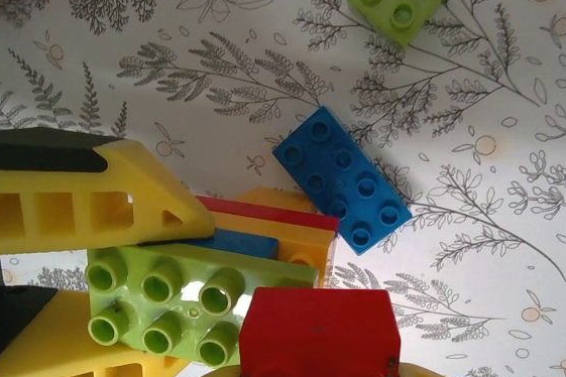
Seen from the wrist camera, is moving the blue brick at x=320, y=154 toward the small green brick at x=176, y=298 a move to the right or to the left? Left.
Is the blue brick at x=320, y=154 narrow enough to fit in the gripper, which opens to 5.4 centimeters? Write 1 for yes and 0 for no. 1
The blue brick at x=320, y=154 remains still. In the picture, must the small green brick at x=176, y=298 travel down or up to get to it? Up.
Is the blue brick at x=320, y=154 closer to the camera or farther from it than the small green brick at x=176, y=298? Farther.
